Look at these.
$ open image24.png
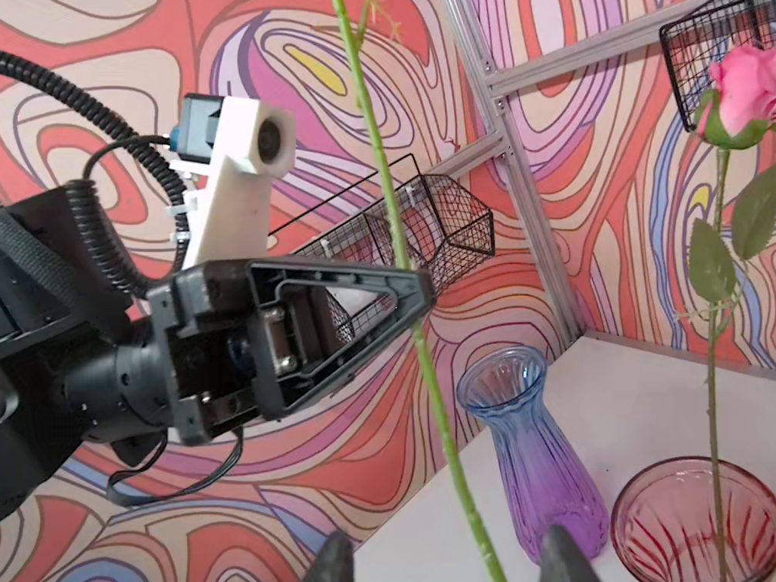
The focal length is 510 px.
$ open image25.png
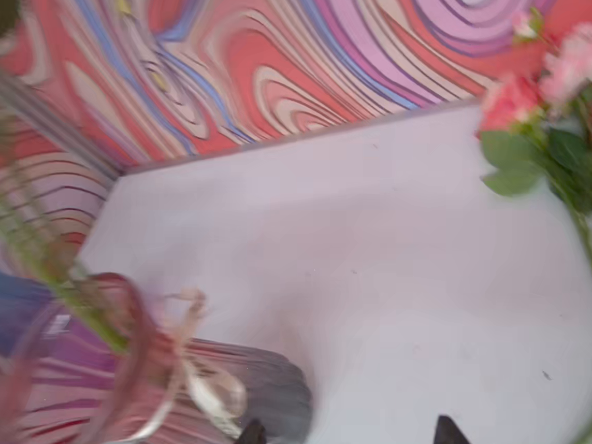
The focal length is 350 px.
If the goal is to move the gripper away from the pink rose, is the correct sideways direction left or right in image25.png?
left
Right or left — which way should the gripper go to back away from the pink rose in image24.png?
left
